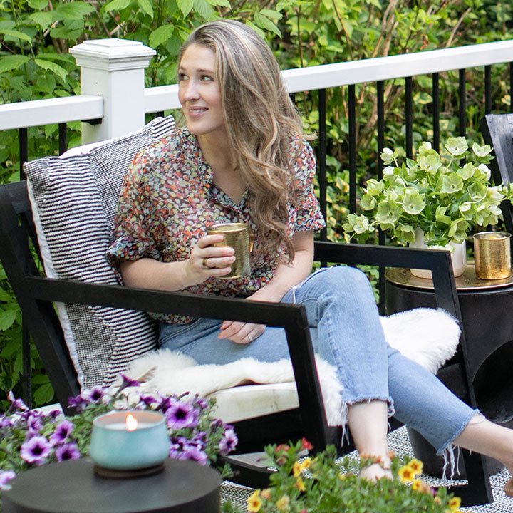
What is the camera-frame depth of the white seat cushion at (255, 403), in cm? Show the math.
Edges: (215, 409), (297, 391)
Physical size across the line of sight ≈ 17.1 cm
Size in the image = √((297 - 215)² + (409 - 391)²) = 84 px
Focal length ≈ 1690 px
Distance = focal length × physical size / size in the image = 1690 × 17.1 / 84 = 344.0 cm
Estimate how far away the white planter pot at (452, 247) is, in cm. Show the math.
Edges: (409, 247), (466, 247)
Physical size across the line of sight ≈ 15.1 cm
Size in the image = 466 - 409 = 57 px
Distance = focal length × physical size / size in the image = 1690 × 15.1 / 57 = 447.7 cm
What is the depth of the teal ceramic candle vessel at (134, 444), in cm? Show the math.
Edges: (89, 442), (170, 442)
Physical size across the line of sight ≈ 10.9 cm
Size in the image = 170 - 89 = 81 px
Distance = focal length × physical size / size in the image = 1690 × 10.9 / 81 = 227.4 cm
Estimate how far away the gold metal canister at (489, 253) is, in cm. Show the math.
Edges: (491, 231), (491, 280)
Physical size across the line of sight ≈ 12.9 cm
Size in the image = 280 - 231 = 49 px
Distance = focal length × physical size / size in the image = 1690 × 12.9 / 49 = 444.9 cm
